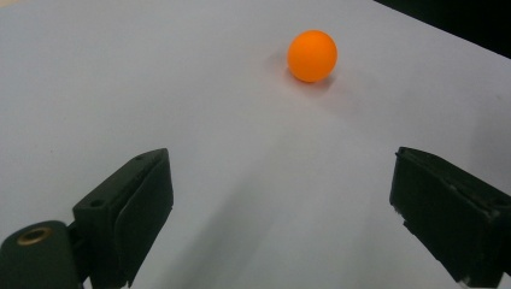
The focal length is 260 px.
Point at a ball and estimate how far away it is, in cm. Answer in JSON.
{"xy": [312, 57], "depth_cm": 19.8}
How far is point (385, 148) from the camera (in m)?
0.19
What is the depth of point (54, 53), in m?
0.20
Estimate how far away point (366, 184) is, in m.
0.17
